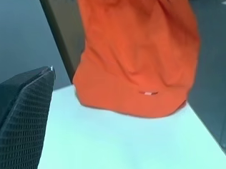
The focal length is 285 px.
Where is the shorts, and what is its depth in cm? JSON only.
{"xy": [131, 40], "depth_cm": 51.8}
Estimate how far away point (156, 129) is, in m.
0.42
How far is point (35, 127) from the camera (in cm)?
8.3
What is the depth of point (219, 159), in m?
0.34
